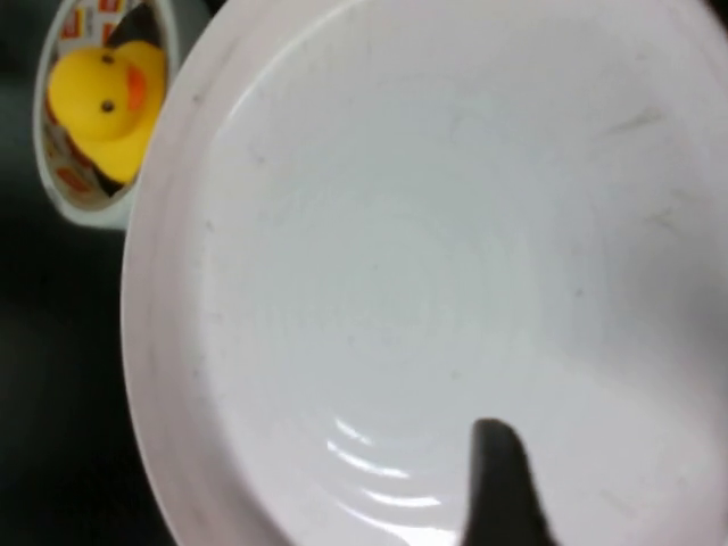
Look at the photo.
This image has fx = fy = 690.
farther one between the surface at <585, 115> and the surface at <145, 203>: surface at <145, 203>
distance from camera to the surface at <529, 122> (millimeters): 168
lens-to-surface at <600, 336> distance (millimeters): 156
the surface at <610, 379> camera range (millimeters): 154
shallower of the surface at <440, 413> and the surface at <614, 445>: surface at <614, 445>
